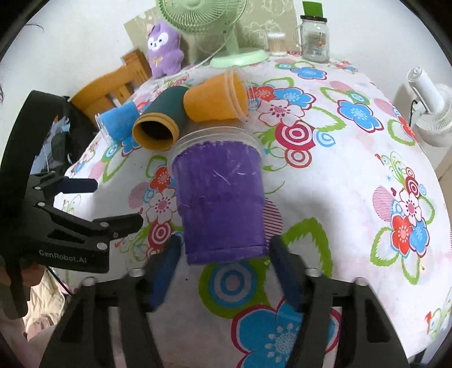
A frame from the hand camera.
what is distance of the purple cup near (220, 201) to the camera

Approximately 102 millimeters.

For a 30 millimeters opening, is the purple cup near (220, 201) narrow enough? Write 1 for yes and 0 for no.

0

